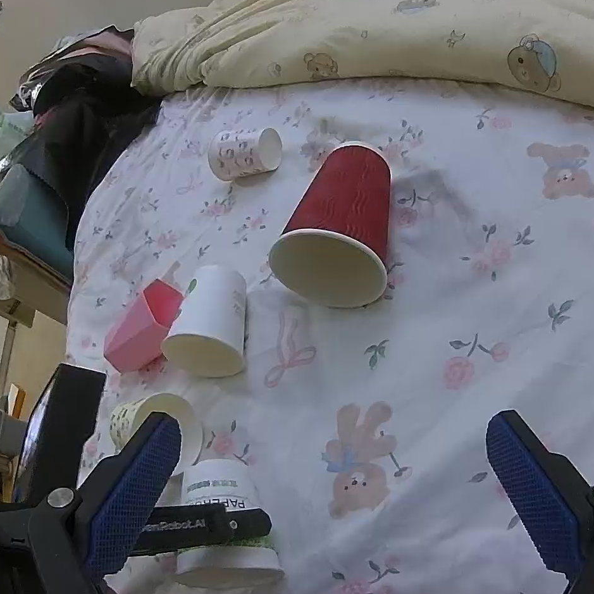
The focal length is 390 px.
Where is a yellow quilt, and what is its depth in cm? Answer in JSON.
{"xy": [417, 0], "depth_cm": 34.4}
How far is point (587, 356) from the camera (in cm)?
19.3
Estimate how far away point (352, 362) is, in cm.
27.9
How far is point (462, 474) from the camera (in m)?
0.20
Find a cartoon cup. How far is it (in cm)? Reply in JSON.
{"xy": [125, 417], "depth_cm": 27.5}
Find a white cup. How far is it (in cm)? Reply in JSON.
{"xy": [202, 340], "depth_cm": 28.6}
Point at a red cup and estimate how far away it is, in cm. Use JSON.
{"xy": [329, 255], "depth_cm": 26.1}
